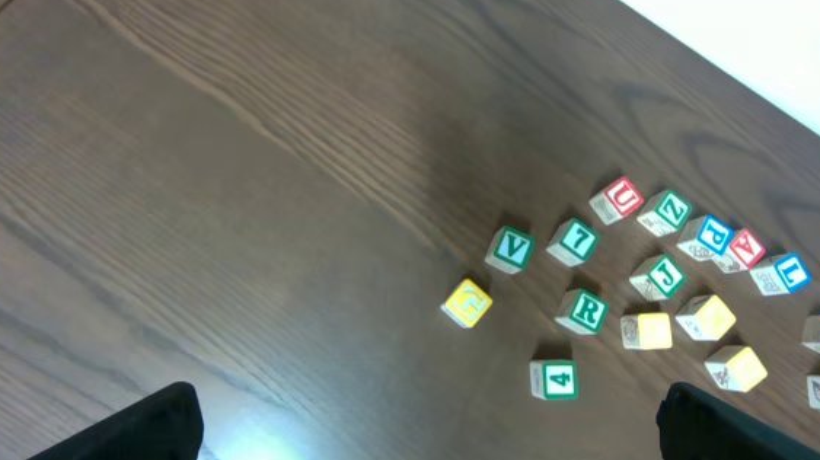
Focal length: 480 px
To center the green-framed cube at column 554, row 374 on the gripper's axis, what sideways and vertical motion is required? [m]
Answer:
right 0.107 meters, down 0.199 meters
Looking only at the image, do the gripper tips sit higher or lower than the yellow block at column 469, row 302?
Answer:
lower
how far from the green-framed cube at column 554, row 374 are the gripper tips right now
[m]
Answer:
0.325 meters
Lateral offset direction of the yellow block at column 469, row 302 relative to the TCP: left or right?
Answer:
right
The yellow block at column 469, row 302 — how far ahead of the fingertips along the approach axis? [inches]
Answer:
10.3 inches
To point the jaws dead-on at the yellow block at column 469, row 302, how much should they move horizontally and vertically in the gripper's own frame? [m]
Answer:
right 0.036 meters, down 0.146 meters
